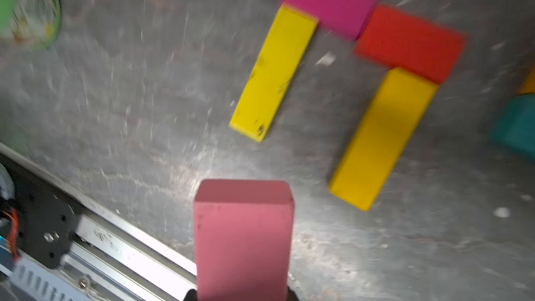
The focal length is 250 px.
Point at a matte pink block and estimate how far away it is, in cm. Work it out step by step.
Position in the image: (242, 210)
Edge pixels: (197, 269), (287, 271)
Span in the image = sqrt((287 - 197)^2 + (271 - 269)^2) = 90 px
Physical span: about 2.8 cm
Depth = focal length * physical span / span in the image = 250 * 2.8 / 90 = 7.8 cm
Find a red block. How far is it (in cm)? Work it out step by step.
Position in the image: (402, 41)
Edge pixels: (366, 27), (455, 62)
Span in the image = sqrt((455 - 366)^2 + (62 - 27)^2) = 96 px
Physical span: about 6.1 cm
Depth = focal length * physical span / span in the image = 250 * 6.1 / 96 = 15.9 cm
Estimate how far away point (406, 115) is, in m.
0.174
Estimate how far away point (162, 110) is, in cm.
22.5
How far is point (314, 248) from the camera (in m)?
0.211
